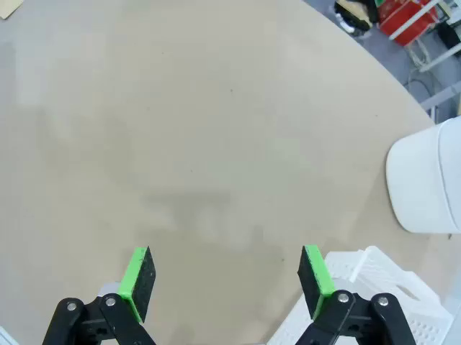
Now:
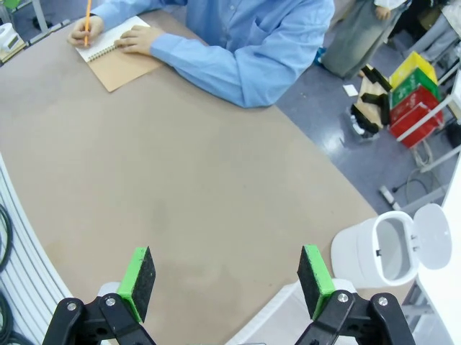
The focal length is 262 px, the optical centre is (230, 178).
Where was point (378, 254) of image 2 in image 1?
out of view
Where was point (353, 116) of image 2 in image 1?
[338, 15]
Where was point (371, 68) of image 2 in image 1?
out of view
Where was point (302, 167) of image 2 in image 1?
[317, 46]
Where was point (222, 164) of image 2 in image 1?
[181, 58]
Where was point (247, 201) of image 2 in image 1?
[237, 111]
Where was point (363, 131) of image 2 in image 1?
[353, 29]
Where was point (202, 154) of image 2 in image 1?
[142, 49]
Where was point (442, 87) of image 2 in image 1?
out of view
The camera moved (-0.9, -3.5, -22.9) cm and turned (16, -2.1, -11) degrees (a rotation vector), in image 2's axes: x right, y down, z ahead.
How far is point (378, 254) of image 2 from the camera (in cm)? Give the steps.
Match in image 1: out of view, so can't triangulate
Depth ≈ 37.2 cm
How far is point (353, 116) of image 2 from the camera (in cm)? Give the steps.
Match in image 1: (338, 15)
Lens distortion: too large to triangulate
Depth ≈ 177.3 cm
